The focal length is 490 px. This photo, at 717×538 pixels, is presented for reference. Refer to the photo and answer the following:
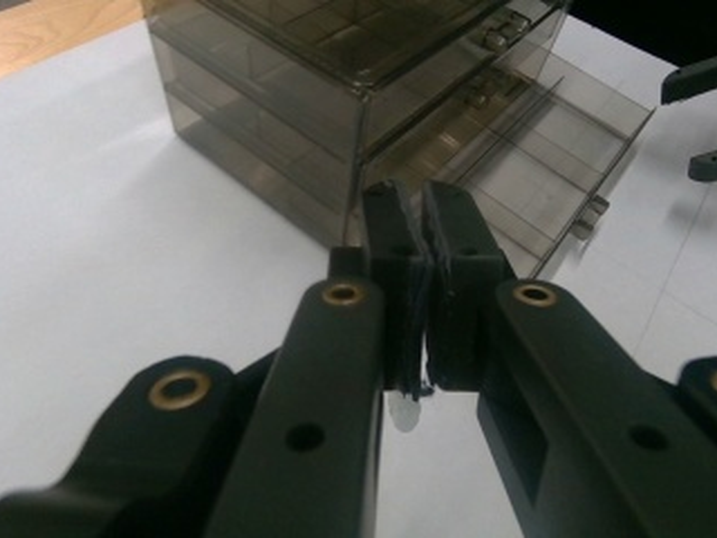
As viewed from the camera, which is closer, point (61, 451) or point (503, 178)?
point (61, 451)

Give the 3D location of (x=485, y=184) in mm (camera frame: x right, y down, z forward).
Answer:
(80, -53, 303)

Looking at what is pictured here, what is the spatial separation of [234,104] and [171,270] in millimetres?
87

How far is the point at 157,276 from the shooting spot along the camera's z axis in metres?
0.244

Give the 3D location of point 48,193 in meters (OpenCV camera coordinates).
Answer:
(-0.165, -0.040, 0.264)

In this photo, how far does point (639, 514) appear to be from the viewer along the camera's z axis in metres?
0.043

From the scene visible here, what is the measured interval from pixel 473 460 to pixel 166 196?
8.21 inches

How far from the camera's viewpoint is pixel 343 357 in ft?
0.216

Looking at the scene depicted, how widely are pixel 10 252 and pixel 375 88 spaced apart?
0.643 feet

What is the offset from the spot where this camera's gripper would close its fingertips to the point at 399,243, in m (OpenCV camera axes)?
(-0.001, 0.000, -0.016)

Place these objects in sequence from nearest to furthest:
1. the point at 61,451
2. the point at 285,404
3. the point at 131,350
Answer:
the point at 285,404 → the point at 61,451 → the point at 131,350

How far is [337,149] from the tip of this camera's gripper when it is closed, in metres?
0.104

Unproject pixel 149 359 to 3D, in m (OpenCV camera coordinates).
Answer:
(-0.093, 0.040, 0.220)

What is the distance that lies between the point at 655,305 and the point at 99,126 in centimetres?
34.0

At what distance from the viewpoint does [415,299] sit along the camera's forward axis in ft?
0.289

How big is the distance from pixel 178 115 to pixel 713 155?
313 millimetres

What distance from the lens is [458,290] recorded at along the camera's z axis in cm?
8.5

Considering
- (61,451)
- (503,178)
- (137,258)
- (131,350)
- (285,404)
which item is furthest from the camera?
(503,178)

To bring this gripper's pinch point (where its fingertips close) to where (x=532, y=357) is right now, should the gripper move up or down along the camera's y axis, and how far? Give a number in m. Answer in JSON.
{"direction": "down", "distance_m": 0.016}

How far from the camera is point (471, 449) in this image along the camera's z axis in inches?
8.38

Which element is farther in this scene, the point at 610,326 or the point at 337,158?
the point at 610,326

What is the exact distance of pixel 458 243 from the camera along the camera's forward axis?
0.090 m

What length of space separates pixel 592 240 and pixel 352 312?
25.7cm

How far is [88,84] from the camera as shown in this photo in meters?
0.314

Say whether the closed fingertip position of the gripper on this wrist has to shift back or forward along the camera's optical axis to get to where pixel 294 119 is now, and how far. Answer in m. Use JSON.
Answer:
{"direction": "forward", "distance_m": 0.100}

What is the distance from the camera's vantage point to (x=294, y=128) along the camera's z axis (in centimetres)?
21.1
